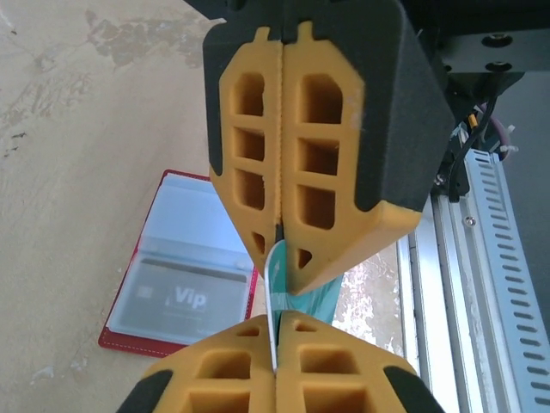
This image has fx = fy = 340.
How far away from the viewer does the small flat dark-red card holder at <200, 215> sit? 29.5 cm
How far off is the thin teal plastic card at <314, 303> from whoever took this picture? 10.7 cm
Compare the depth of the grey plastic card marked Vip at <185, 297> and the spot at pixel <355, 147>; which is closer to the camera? The spot at pixel <355, 147>
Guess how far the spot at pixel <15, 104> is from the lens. 33.9 cm
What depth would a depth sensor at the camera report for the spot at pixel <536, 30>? 7.7 cm
